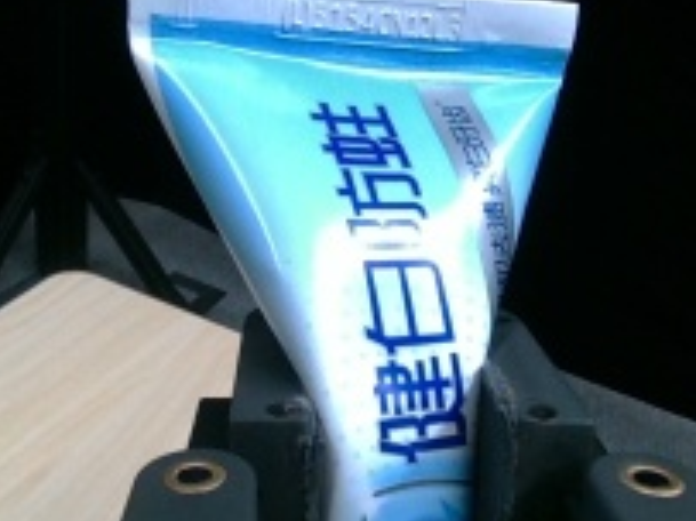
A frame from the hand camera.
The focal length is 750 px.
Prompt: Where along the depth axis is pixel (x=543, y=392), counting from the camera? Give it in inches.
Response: 3.2

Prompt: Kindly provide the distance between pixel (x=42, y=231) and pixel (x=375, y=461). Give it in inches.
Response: 63.2

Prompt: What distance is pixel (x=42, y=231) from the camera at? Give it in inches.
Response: 60.9

